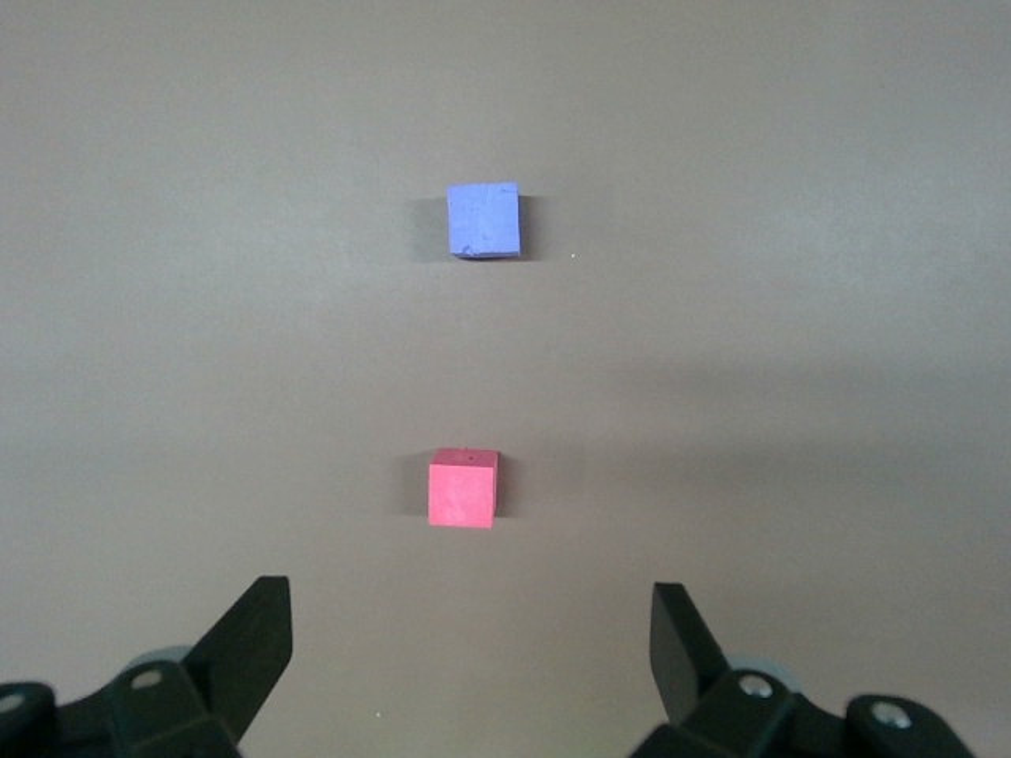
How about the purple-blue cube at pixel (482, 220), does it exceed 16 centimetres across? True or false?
false
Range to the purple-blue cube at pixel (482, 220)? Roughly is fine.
53 centimetres
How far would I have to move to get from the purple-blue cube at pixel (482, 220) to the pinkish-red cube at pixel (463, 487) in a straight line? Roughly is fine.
24 centimetres
